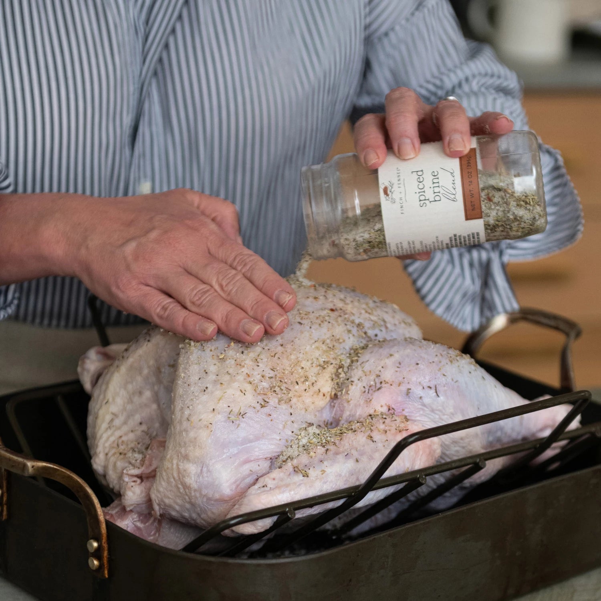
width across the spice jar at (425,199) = 71mm.
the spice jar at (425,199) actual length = 162mm.
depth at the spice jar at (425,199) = 748mm.
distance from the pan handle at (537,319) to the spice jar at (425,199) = 261mm.
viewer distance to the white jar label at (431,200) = 747mm.
